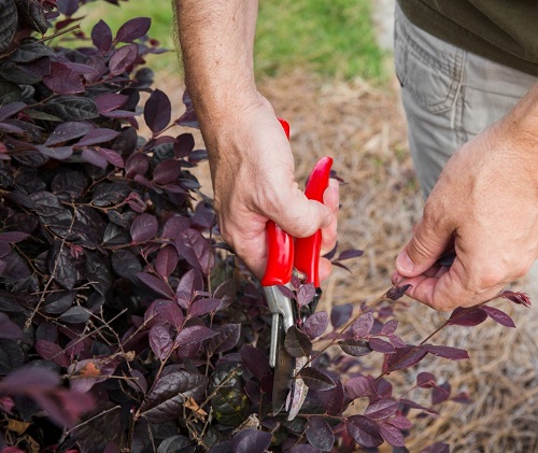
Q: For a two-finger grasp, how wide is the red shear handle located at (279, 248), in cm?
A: 1.7 cm
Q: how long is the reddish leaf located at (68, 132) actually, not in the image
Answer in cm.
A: 3.2 cm
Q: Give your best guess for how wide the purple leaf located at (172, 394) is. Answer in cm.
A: 2.6 cm
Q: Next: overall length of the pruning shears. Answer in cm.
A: 20.6 cm
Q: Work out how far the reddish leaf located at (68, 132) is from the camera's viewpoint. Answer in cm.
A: 74.6 cm
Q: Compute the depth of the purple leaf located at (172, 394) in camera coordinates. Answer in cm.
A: 73.0 cm
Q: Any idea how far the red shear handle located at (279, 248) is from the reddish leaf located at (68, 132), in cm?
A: 17.4 cm
